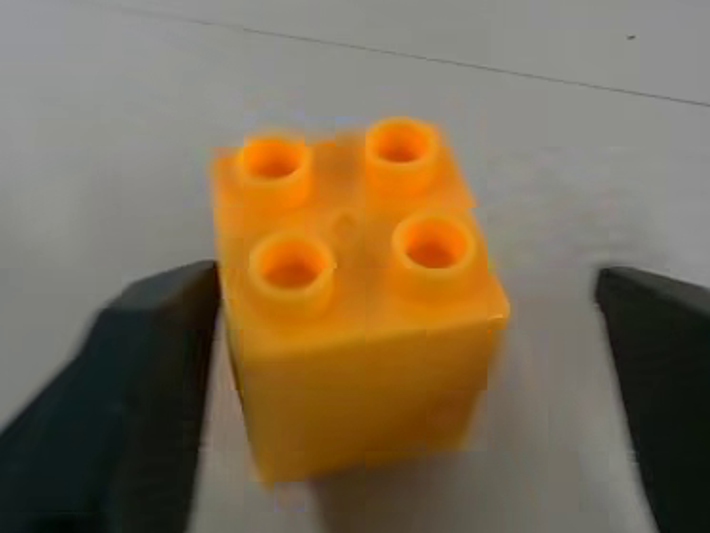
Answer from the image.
Query: Next, the distance between the yellow-orange cube seen at (355, 296) and pixel (248, 170). I need it in centimeters. Reply in plain English.
Result: From the yellow-orange cube seen at (355, 296) to pixel (248, 170) it is 2.4 centimeters.
Query: Which is the more distant of the yellow-orange cube seen at (355, 296) and pixel (332, 48)? Reply in plain English.
Result: Between the yellow-orange cube seen at (355, 296) and pixel (332, 48), the one lying at greater depth is pixel (332, 48).
Query: Camera-to-pixel (198, 415) range in centimeters? Reply in plain English.
Result: In this image, the depth of pixel (198, 415) is roughly 9.2 centimeters.
Query: What's the camera's distance to pixel (455, 82) in centimeters? Reply in plain English.
Result: Along the camera's viewing axis, pixel (455, 82) is 16.4 centimeters out.
